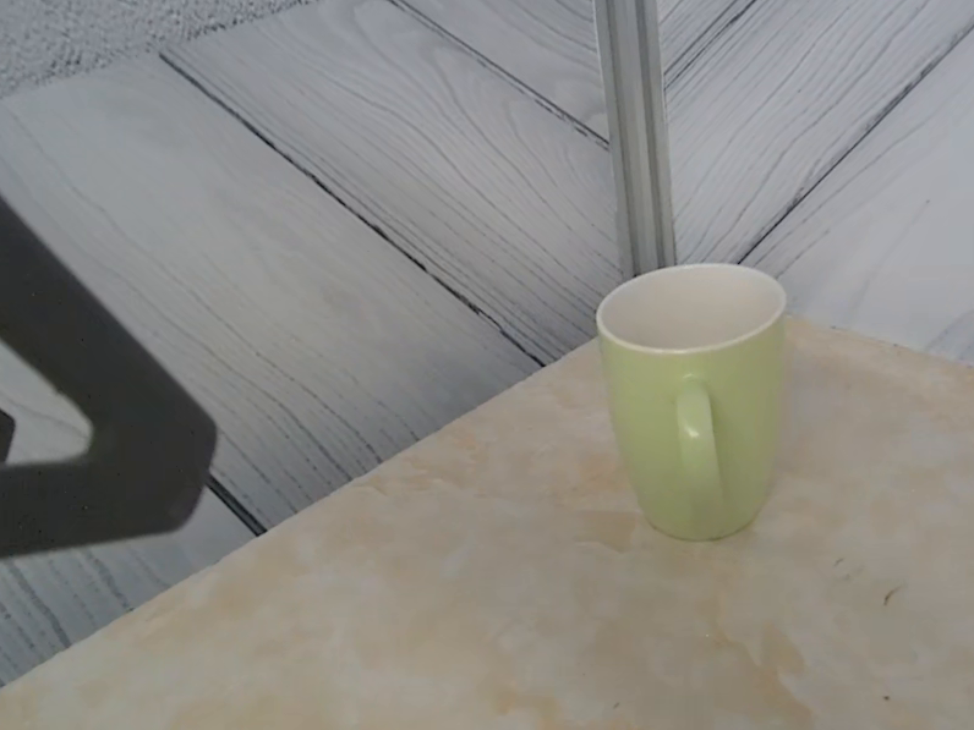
is the green mug thinner than 12 centimeters across
(yes/no)

yes

Please report the distance between the lens and the green mug. Report lengths in cm.

Depth: 32.0 centimeters.

